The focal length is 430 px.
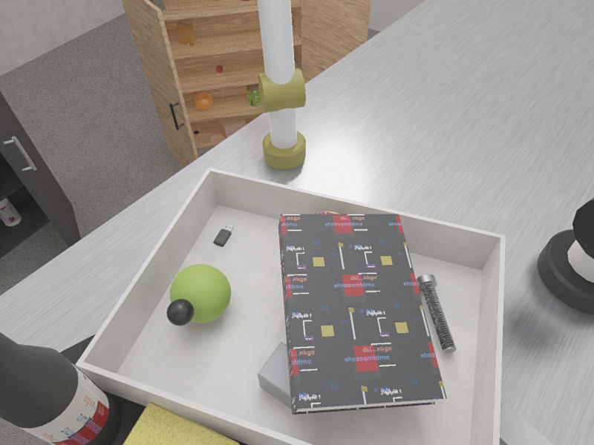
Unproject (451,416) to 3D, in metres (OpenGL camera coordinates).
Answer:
(0.165, -0.208, -0.455)

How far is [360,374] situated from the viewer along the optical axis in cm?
40.0

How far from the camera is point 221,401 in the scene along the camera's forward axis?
469 mm

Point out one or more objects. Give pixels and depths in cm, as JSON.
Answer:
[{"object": "bolt", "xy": [436, 311], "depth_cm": 51.4}, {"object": "ball", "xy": [180, 312], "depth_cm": 45.4}, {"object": "book", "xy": [353, 315], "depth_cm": 43.2}, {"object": "USB stick", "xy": [223, 235], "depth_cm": 60.4}]

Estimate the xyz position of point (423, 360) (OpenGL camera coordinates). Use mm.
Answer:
(124, -134, -416)

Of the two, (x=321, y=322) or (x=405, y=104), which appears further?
(x=405, y=104)

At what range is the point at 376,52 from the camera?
0.94m

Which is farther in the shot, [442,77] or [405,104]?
[442,77]

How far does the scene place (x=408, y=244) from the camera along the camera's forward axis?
58.1 cm

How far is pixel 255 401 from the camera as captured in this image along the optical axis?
46.8 centimetres

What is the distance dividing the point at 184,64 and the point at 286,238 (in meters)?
1.74

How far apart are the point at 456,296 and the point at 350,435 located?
222 mm

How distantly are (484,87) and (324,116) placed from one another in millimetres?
334

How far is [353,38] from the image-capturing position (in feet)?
5.22

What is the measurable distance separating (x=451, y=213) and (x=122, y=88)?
7.688 ft

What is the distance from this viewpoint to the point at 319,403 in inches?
15.02

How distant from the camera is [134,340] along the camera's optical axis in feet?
1.68

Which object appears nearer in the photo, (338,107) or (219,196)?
(219,196)
